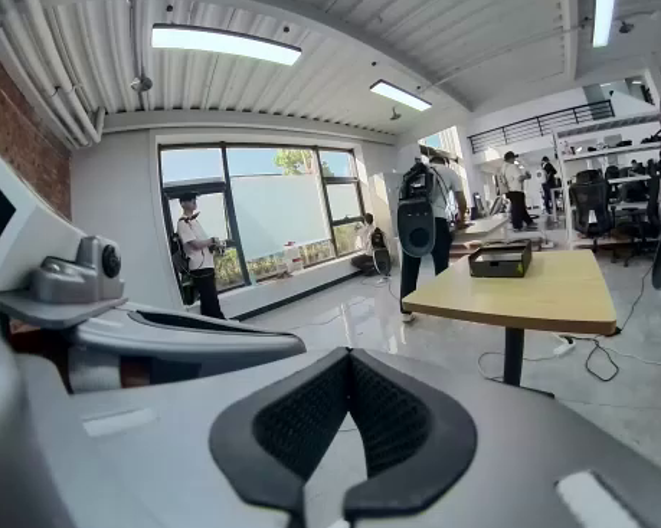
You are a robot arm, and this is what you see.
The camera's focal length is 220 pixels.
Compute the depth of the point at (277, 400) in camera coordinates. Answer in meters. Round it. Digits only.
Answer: 0.07
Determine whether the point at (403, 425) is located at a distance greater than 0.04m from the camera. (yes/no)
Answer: yes
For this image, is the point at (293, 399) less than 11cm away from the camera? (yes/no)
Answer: yes
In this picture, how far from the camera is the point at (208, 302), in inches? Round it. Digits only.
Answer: 102
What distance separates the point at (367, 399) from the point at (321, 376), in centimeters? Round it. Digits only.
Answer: 3
